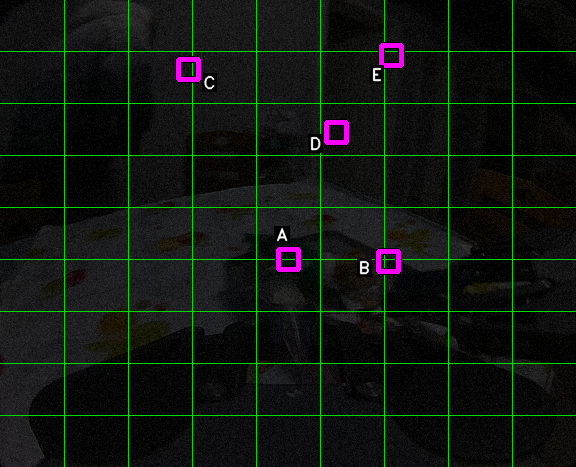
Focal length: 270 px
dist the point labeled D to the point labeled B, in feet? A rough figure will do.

approximately 8 ft

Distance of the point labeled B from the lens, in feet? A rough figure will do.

approximately 1 ft

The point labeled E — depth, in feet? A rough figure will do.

approximately 6 ft

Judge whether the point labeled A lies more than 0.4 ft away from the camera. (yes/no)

yes

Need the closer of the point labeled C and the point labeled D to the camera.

the point labeled C

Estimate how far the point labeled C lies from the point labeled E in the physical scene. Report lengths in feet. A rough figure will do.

approximately 6 ft

